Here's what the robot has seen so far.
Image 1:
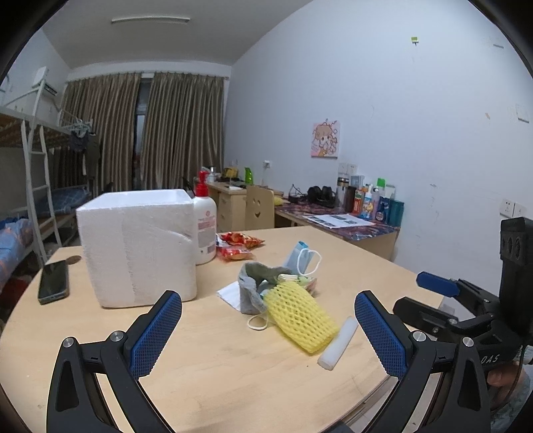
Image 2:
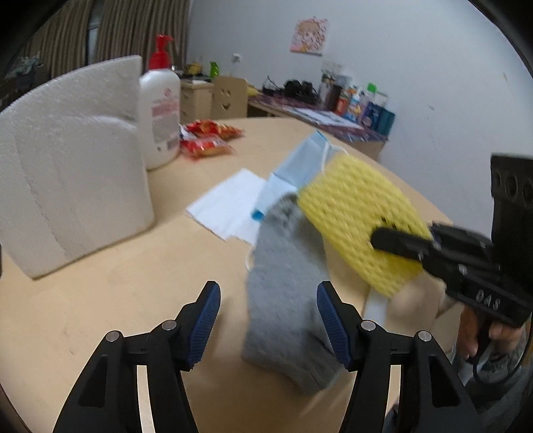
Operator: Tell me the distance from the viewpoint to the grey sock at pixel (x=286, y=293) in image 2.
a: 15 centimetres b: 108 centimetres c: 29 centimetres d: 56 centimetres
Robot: a
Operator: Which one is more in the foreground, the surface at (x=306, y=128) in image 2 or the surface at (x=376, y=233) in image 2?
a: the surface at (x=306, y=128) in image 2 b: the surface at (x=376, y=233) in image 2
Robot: b
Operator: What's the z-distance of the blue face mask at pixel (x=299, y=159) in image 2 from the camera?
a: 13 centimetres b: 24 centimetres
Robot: b
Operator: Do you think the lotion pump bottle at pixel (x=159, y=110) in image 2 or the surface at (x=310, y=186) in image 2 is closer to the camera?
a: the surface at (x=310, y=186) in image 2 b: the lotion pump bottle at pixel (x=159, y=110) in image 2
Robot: a
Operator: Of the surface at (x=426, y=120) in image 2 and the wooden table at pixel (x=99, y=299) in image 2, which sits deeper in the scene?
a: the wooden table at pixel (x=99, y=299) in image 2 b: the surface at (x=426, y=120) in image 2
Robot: b
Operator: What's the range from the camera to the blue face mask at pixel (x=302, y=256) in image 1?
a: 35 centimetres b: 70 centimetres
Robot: a
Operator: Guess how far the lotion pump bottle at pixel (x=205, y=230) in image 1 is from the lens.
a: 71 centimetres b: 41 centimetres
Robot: b
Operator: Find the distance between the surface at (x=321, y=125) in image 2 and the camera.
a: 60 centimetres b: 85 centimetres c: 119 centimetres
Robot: a
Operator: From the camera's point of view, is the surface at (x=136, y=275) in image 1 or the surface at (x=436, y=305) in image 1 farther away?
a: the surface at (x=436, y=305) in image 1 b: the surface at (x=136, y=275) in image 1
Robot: a
